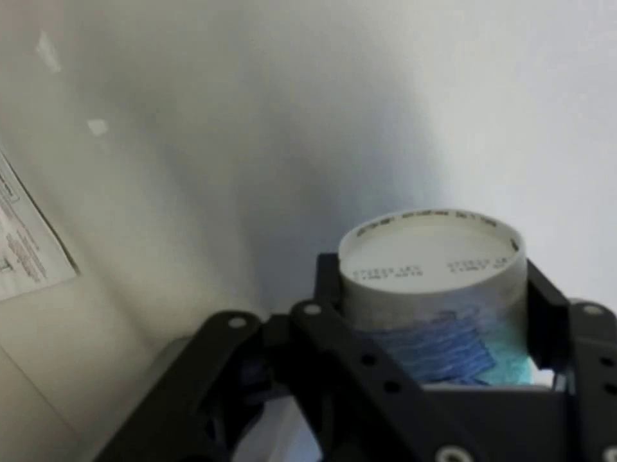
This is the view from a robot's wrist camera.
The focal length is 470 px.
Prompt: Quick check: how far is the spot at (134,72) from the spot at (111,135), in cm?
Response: Roughly 3.9 cm in a straight line.

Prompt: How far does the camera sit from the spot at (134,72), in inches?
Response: That's 9.1 in.

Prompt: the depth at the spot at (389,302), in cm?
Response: About 13.3 cm from the camera.

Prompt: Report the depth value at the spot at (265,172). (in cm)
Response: 23.8 cm, roughly.

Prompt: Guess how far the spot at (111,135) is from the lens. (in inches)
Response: About 10.0 in.

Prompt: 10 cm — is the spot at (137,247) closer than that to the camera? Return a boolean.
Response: False

